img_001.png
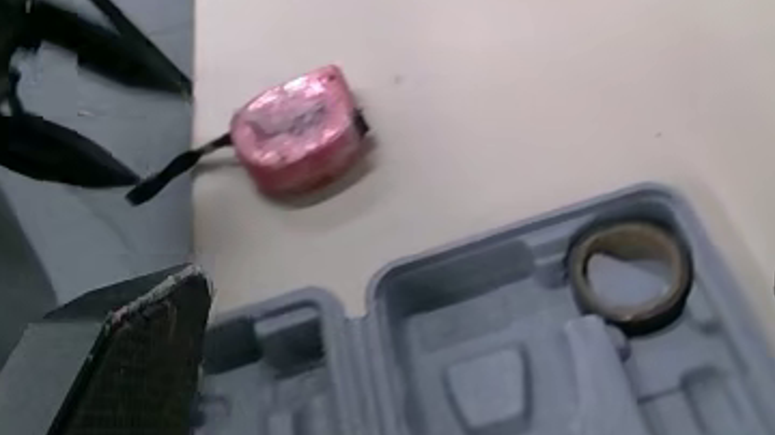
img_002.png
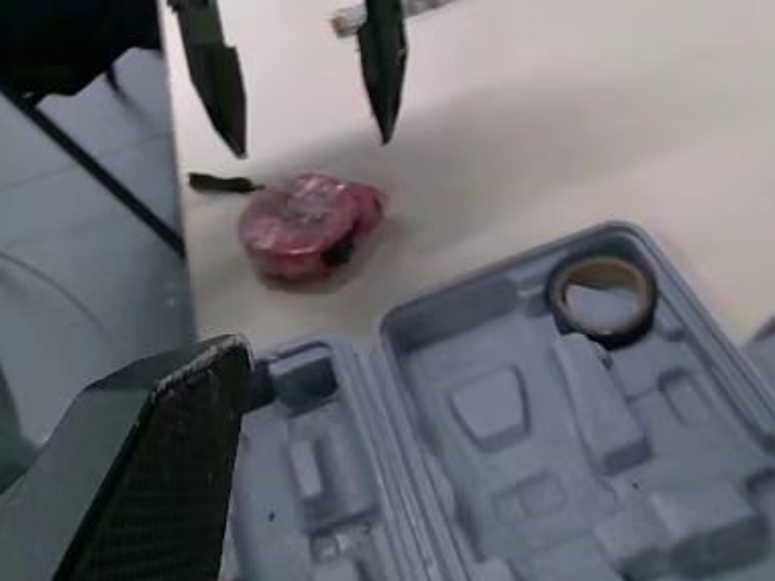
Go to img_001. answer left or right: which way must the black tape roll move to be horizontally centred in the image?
left
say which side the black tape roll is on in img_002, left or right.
right
